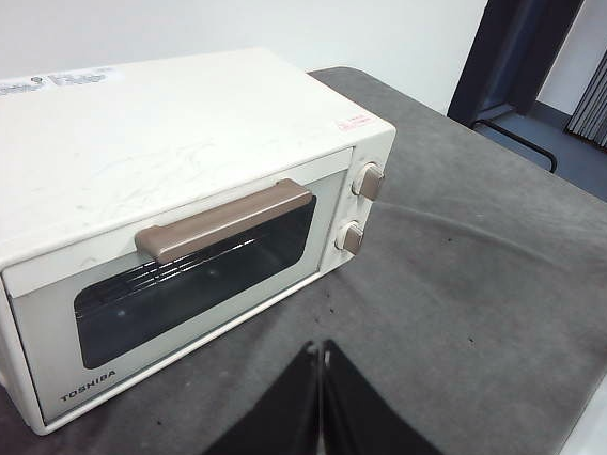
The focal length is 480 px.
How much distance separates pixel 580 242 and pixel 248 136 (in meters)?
0.62

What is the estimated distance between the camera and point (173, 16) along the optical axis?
0.81 m

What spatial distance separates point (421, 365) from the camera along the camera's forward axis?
1.680ft

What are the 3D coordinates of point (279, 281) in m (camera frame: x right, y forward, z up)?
(-0.025, 0.495, -0.055)

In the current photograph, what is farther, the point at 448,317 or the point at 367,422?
the point at 448,317

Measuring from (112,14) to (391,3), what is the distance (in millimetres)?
715

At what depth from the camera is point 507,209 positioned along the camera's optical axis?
31.74 inches

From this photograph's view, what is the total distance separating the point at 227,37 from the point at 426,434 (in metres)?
0.76

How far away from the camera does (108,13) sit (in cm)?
73.2

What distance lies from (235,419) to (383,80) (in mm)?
1125

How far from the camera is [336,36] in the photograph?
1.12 m

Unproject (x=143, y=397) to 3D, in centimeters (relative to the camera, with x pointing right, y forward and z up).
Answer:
(-14.0, 43.0, -15.0)

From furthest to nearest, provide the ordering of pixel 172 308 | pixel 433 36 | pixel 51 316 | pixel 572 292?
pixel 433 36 → pixel 572 292 → pixel 172 308 → pixel 51 316

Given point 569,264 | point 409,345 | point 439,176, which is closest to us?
point 409,345

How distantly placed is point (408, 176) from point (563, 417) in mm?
449

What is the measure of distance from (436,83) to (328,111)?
122.7cm

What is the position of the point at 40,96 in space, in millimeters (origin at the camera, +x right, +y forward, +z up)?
(-206, 391, 102)

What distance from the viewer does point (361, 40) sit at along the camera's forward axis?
3.923 feet

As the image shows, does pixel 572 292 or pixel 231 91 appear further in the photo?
pixel 572 292

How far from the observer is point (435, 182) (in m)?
0.83

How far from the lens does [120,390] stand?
401mm

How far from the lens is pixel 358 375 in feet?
0.33

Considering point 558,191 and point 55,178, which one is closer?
point 55,178
